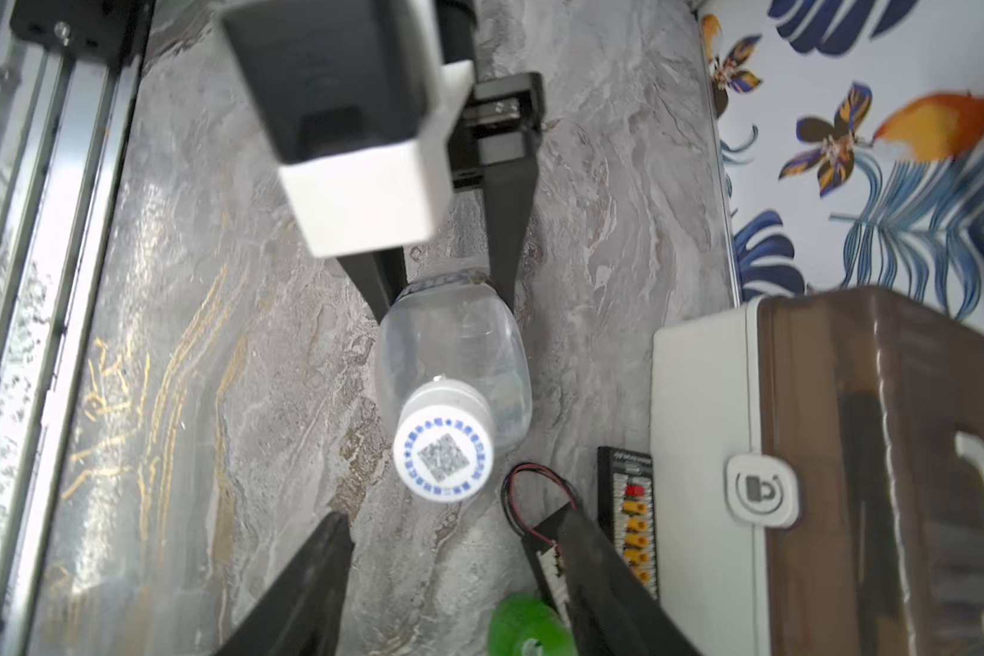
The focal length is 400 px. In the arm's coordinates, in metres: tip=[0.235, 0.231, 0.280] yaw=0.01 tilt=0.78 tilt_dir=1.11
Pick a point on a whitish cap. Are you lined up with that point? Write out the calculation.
Whitish cap: pixel (442, 453)
Where the gripper would land if it went straight down: (328, 436)
Offset right in the image ~ 0.000 m
Offset up in the image ~ 0.016 m, after correcting for the viewing angle (in raw pixels, the point is below the landing spot)
Image right, in the arm's axes = (cos(yaw), sin(yaw)) = (cos(0.01), sin(0.01)) = (1.000, 0.010)
Image up, in the arm's axes = (-sin(yaw), cos(yaw)) = (-0.010, 1.000)
Move = offset right * image right + offset up * image up = 0.000 * (1.000, 0.010) + 0.016 * (-0.010, 1.000) = (0.000, 0.016) m
Target = tip + move = (0.235, 0.231) + (0.000, 0.016) = (0.235, 0.247) m
Distance to move = sqrt(0.000**2 + 0.016**2) = 0.016 m
Lined up (within 0.02 m)? 0.016 < 0.02, so yes
